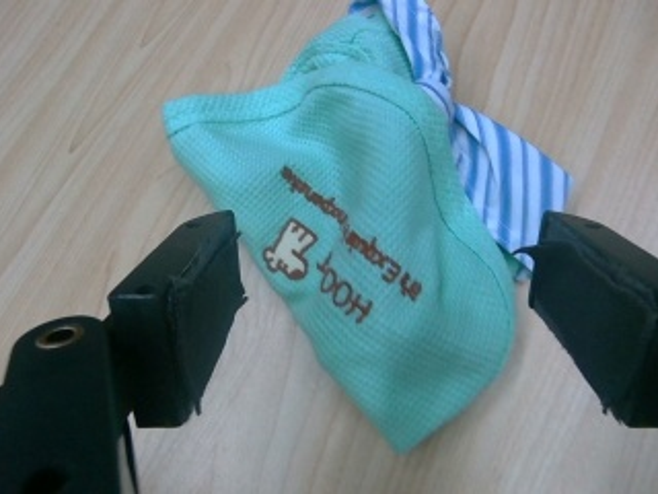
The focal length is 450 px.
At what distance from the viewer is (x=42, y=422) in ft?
0.18

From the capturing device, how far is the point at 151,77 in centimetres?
26.7

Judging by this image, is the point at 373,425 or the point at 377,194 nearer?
the point at 377,194

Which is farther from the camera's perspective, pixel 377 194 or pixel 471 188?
pixel 471 188

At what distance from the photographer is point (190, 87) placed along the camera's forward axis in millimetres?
258

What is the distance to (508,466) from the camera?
0.537 feet

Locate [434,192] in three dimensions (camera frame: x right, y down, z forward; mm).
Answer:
(43, -22, 180)

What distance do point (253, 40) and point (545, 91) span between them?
16.2 cm

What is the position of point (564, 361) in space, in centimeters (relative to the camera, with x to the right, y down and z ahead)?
(9.3, 4.5, 17.0)

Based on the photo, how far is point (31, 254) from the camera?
0.810 ft

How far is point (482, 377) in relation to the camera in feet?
0.52

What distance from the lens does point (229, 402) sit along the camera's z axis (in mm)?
196

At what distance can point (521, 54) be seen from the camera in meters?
0.22

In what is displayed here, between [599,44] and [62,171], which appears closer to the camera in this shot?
[599,44]

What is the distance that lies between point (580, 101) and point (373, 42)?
102 mm

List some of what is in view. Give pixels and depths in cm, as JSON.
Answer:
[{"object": "mint-green cloth", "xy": [371, 237], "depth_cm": 15.7}, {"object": "blue-striped cloth", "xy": [504, 171], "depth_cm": 18.2}]

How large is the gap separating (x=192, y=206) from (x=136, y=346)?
16.8cm

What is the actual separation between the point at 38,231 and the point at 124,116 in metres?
0.08
